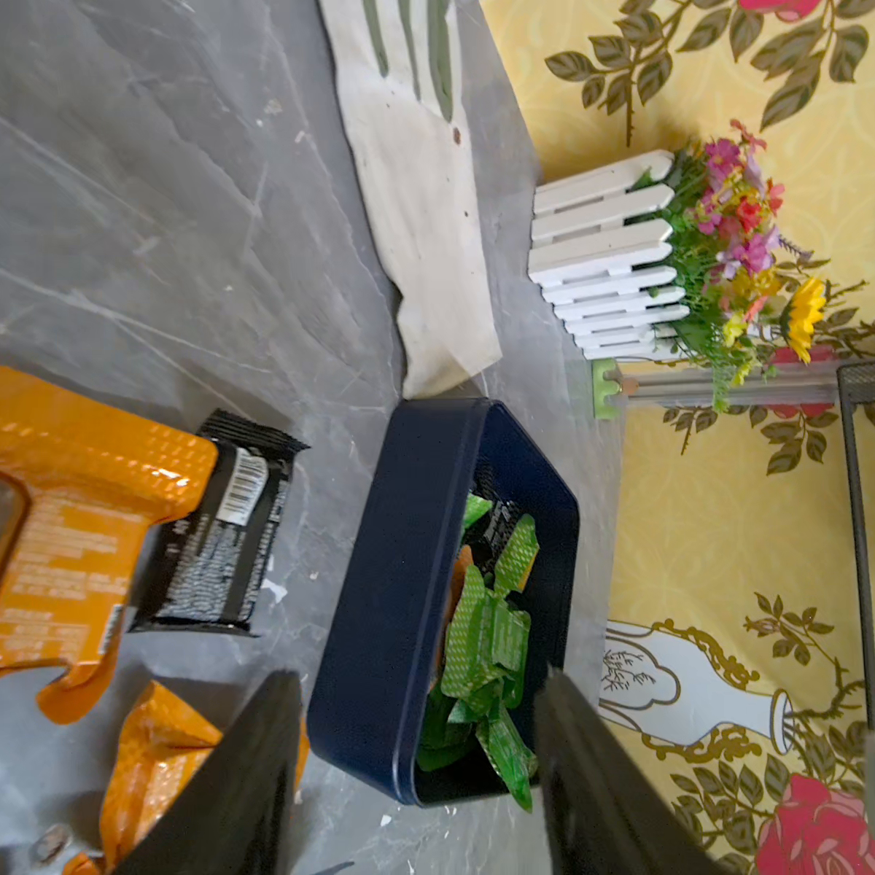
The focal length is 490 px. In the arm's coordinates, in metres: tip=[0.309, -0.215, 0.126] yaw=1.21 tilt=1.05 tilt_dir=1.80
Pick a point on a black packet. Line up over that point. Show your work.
Black packet: at (200, 581)
Where the gripper would land: (140, 603)
Offset right in the picture ~ 0.020 m
Offset up in the picture ~ 0.002 m
Picture right, in the arm's axes = (cos(yaw), sin(yaw)) = (cos(1.21), sin(1.21)) = (0.353, 0.936)
Picture up, in the arm's axes = (-sin(yaw), cos(yaw)) = (-0.936, 0.353)
Move = offset right * picture right + offset up * picture up = 0.020 * (0.353, 0.936) + 0.002 * (-0.936, 0.353) = (0.005, 0.019) m
Goal = tip + move = (0.309, -0.215) + (0.005, 0.019) = (0.314, -0.196) m
Distance to move = sqrt(0.005**2 + 0.019**2) = 0.01965 m
Lined up to begin with (within 0.02 m)? 0.01965 < 0.02, so yes
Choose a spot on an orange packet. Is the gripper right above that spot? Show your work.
Orange packet: at (103, 472)
Where the gripper would land: (140, 603)
Offset right in the picture ~ -0.009 m
Offset up in the picture ~ 0.039 m
Picture right, in the arm's axes = (cos(yaw), sin(yaw)) = (cos(1.21), sin(1.21)) = (0.353, 0.936)
Picture up, in the arm's axes = (-sin(yaw), cos(yaw)) = (-0.936, 0.353)
Move = offset right * picture right + offset up * picture up = -0.009 * (0.353, 0.936) + 0.039 * (-0.936, 0.353) = (-0.040, 0.005) m
Goal = tip + move = (0.309, -0.215) + (-0.040, 0.005) = (0.269, -0.210) m
Distance to move = sqrt((-0.040)**2 + 0.005**2) = 0.040 m
Lined up (within 0.02 m)? 0.040 >= 0.02, so no
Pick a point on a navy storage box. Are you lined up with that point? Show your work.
Navy storage box: at (385, 633)
Where the gripper would land: (140, 603)
Offset right in the picture ~ 0.103 m
Offset up in the picture ~ -0.036 m
Picture right, in the arm's axes = (cos(yaw), sin(yaw)) = (cos(1.21), sin(1.21)) = (0.353, 0.936)
Picture up, in the arm's axes = (-sin(yaw), cos(yaw)) = (-0.936, 0.353)
Move = offset right * picture right + offset up * picture up = 0.103 * (0.353, 0.936) + (-0.036) * (-0.936, 0.353) = (0.070, 0.084) m
Goal = tip + move = (0.309, -0.215) + (0.070, 0.084) = (0.379, -0.131) m
Distance to move = sqrt(0.070**2 + 0.084**2) = 0.109 m
Lined up (within 0.02 m)? 0.109 >= 0.02, so no
